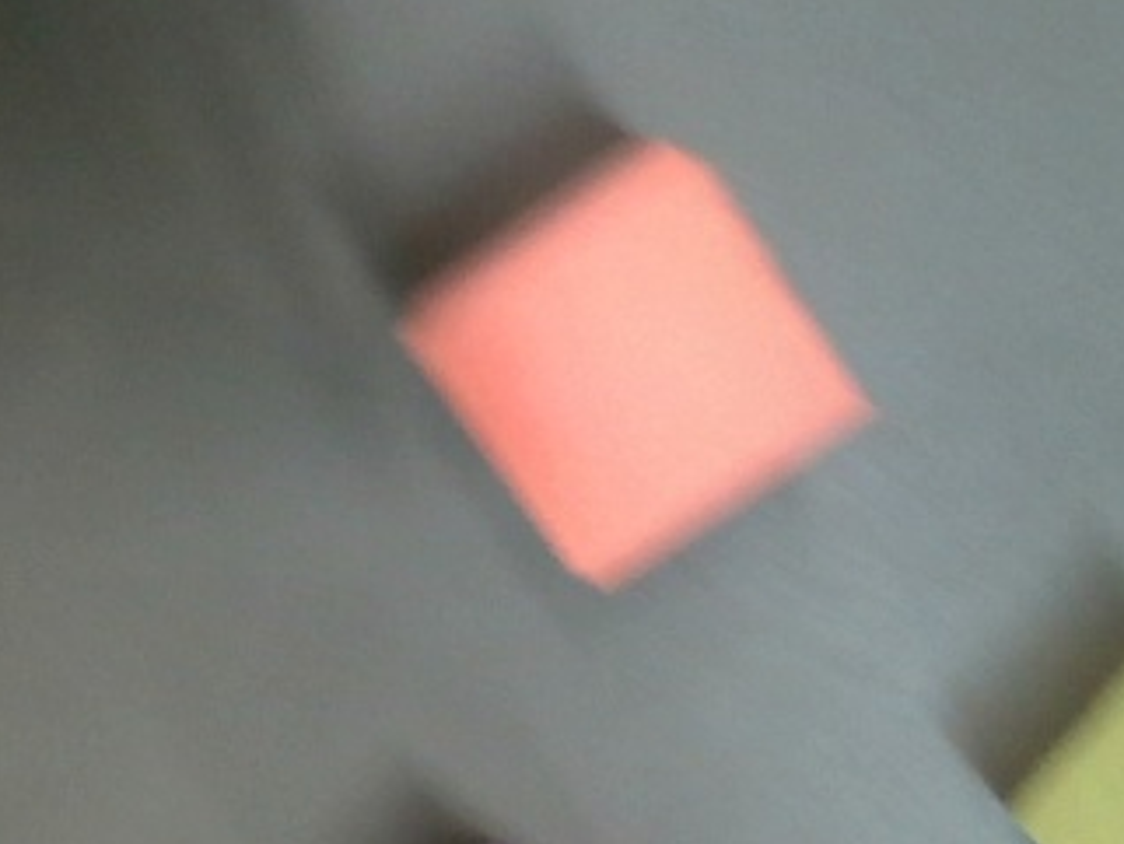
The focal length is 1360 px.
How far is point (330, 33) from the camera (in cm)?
29.6
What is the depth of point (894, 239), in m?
0.30
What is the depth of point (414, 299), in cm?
30.9
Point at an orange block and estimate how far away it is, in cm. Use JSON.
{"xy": [628, 358], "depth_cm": 25.0}
